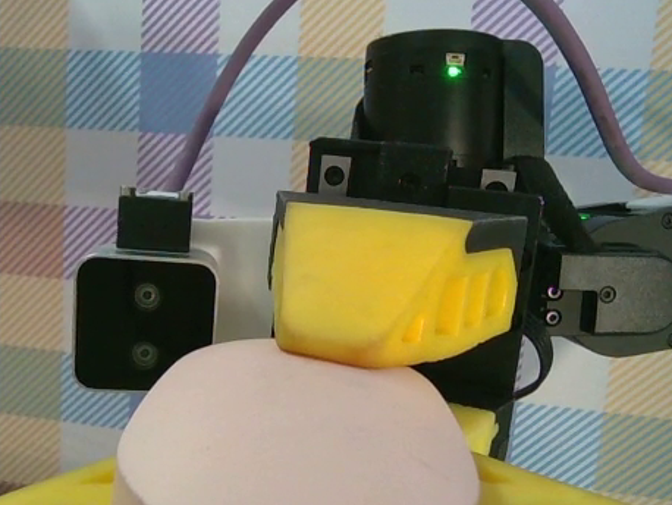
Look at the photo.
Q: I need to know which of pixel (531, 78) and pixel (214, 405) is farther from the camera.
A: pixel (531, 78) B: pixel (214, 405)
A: A
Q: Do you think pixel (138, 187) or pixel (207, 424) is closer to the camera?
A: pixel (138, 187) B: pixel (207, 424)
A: B
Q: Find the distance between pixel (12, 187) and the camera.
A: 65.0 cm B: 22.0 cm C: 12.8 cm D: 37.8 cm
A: A
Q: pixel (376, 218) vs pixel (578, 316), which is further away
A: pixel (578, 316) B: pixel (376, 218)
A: A
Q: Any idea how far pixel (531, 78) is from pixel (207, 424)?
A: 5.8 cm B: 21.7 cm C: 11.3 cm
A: B
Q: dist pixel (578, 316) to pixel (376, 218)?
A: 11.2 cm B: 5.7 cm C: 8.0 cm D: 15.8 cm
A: D
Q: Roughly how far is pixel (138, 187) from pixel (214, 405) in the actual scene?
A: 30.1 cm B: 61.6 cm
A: B
